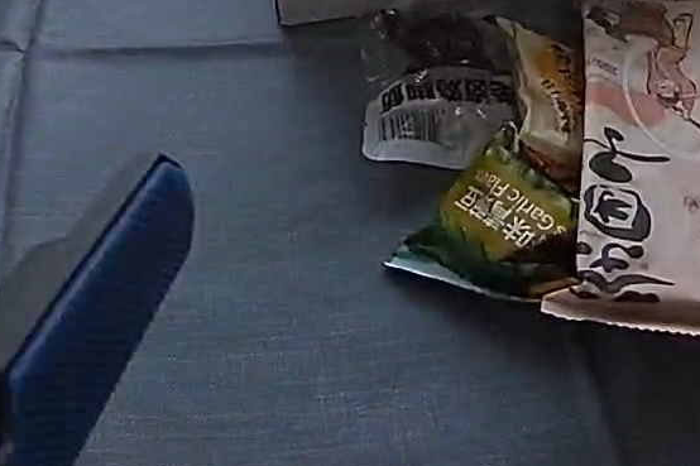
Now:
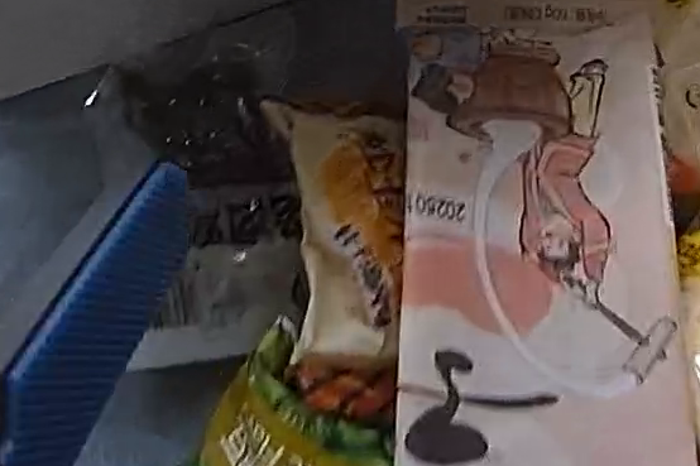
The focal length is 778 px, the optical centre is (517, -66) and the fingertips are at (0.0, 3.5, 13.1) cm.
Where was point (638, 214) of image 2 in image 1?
out of view
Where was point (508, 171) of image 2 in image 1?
[640, 58]
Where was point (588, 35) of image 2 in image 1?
[682, 3]
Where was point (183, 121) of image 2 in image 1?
[433, 39]
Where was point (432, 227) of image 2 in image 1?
[600, 74]
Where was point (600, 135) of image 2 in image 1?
[690, 48]
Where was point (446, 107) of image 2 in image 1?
[605, 25]
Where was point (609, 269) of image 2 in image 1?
[696, 105]
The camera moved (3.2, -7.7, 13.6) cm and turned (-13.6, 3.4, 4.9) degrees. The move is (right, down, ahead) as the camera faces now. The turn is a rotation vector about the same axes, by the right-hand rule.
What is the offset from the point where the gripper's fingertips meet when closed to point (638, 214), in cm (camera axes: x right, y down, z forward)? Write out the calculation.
In image 1: out of view, so can't triangulate
Depth by eye ≈ 15.5 cm
Right of the camera ≈ 2.5 cm
Down from the camera ≈ 5.9 cm
From the fingertips = (right, down, depth) - fingertips = (2.5, 5.9, 15.5) - (0.0, 3.5, 13.1) = (2.5, 2.4, 2.4) cm
Is that point where the fingertips would close? no
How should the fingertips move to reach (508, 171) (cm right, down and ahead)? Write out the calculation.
In image 1: (640, 58)
Lens distortion: small
Without the rotation = (640, 58) rotated by (13.6, -3.4, -4.9) degrees = (594, -137)
Parallax in y = -137 - 171 = -308 px
Pixels from centre = -137 - (-66) = -71 px
Depth = (focal length × move down - pixels from centre × move ahead) / parallax = (778 × (-7.7) - (-71) × 13.6) / (-308) = (-5990.6 - (-965.6)) / (-308) = -5025 / (-308) = 16.3 cm
Right of the camera = (x - centre x) × depth / focal length = (508 - 517) × 16.3 / 778 = -0.2 cm
Down from the camera = (y - centre y) × depth / focal length = (171 - (-66)) × 16.3 / 778 = 5.0 cm
From the fingertips = (right, down, depth) - fingertips = (-0.2, 5.0, 16.3) - (0.0, 3.5, 13.1) = (-0.2, 1.5, 3.2) cm
Is that point where the fingertips would close? no
